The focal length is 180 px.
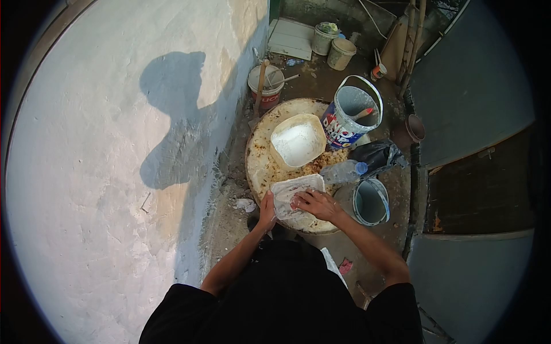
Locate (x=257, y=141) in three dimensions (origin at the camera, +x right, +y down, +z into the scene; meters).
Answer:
(-0.061, -0.120, 0.666)

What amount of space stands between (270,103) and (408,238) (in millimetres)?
2208

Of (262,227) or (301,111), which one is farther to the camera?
(301,111)

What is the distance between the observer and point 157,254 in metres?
0.529

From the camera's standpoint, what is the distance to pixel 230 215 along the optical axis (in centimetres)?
142.8

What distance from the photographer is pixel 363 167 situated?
432 millimetres

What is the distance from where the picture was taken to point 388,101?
1906 millimetres

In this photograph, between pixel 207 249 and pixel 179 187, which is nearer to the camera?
pixel 179 187

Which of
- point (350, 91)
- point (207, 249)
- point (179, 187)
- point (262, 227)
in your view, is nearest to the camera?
point (262, 227)

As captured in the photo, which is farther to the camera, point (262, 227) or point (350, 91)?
point (350, 91)

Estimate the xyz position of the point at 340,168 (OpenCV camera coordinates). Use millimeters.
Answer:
(196, -12, 492)

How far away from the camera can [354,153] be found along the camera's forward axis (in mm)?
643

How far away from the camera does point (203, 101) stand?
28.52 inches

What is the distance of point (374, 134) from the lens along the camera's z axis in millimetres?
1756

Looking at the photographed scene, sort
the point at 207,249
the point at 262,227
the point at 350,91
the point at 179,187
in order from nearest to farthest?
the point at 262,227, the point at 350,91, the point at 179,187, the point at 207,249

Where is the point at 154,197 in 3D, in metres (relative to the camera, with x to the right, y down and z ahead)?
(-0.410, 0.086, 0.501)

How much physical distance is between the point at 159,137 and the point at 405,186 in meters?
2.262

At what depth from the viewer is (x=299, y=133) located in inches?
26.26

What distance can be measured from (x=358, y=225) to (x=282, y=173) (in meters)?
0.331

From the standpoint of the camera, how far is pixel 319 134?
598 mm

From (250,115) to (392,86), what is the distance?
2159 mm

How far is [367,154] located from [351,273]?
1.482m

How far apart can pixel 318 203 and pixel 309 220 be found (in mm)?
207
